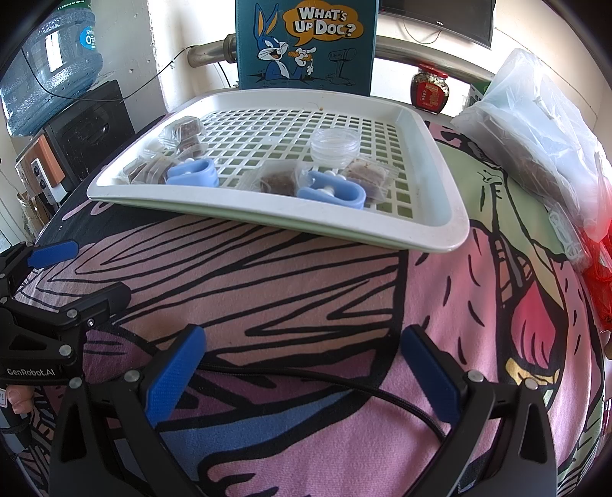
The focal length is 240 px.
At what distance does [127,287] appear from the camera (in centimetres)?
12.0

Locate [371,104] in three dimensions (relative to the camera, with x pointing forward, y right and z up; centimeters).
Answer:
(25.1, 9.0, 20.2)

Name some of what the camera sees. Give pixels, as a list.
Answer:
- clear round lid [336,144]
- white slotted tray [432,222]
- black cable [306,377]
- water jug [50,57]

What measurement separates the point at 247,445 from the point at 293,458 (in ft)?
0.07

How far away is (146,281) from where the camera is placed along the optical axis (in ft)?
0.43

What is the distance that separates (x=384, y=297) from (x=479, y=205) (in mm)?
152

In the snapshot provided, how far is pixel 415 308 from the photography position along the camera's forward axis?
12.1cm

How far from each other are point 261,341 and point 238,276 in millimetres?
42

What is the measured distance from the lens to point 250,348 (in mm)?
110

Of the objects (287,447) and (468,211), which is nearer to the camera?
(287,447)

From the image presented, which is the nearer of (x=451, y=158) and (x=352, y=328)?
(x=352, y=328)

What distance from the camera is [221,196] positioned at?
0.394 ft

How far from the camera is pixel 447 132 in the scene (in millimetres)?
277

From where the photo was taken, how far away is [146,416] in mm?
44

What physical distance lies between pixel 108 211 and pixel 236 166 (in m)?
0.15

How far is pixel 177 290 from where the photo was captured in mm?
128

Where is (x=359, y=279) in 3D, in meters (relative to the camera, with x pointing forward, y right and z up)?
(0.133, 0.033, -0.012)

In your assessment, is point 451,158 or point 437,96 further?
point 437,96
